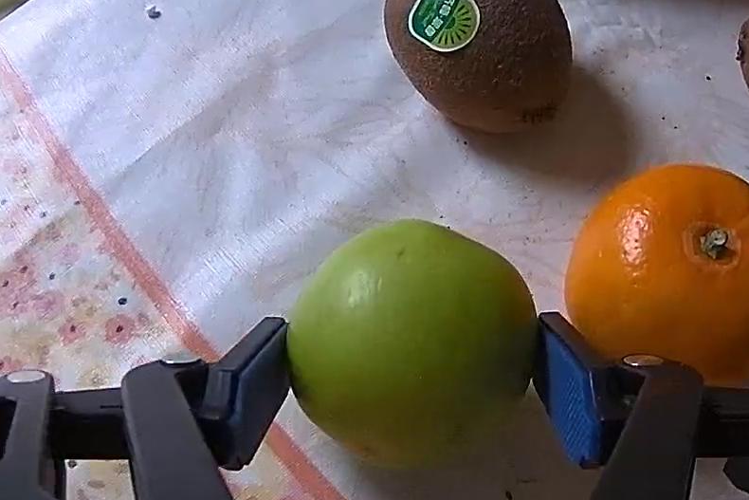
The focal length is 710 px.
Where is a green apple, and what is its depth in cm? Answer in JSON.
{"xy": [411, 341], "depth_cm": 12.3}
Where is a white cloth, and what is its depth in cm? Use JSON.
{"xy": [253, 83], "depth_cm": 22.6}
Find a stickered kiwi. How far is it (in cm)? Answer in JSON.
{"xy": [477, 46], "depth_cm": 18.7}
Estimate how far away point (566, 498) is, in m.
0.15
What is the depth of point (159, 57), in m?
0.23
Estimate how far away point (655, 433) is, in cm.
8.2
